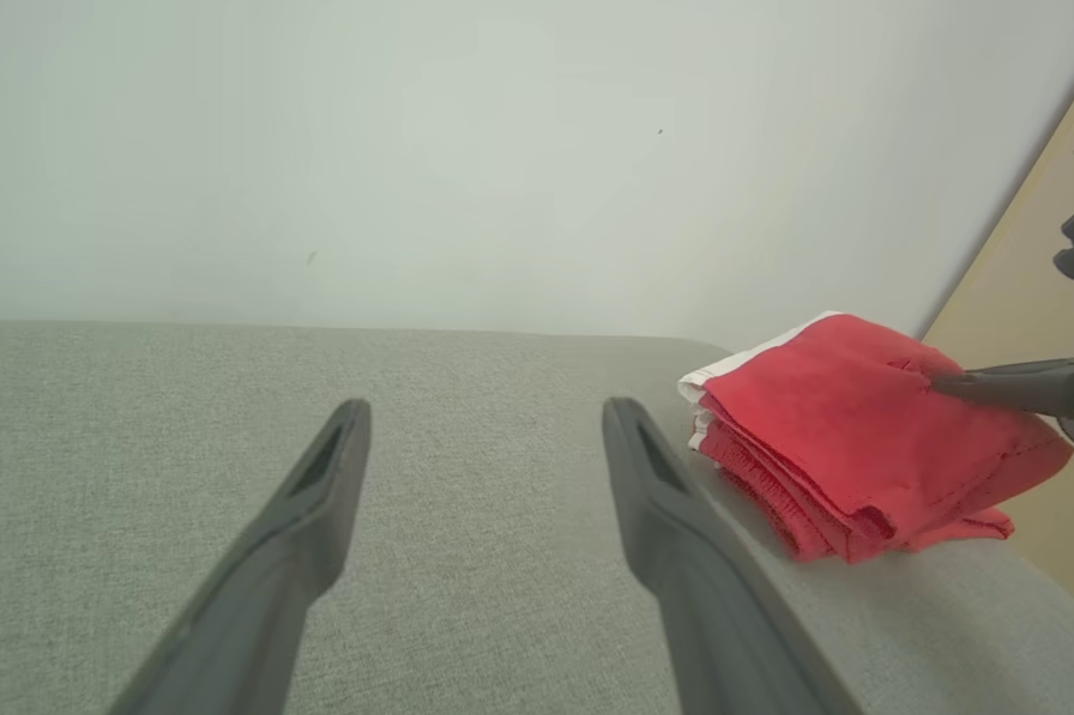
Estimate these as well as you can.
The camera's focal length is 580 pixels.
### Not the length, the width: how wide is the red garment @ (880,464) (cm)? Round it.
16

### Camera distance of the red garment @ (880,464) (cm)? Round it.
34

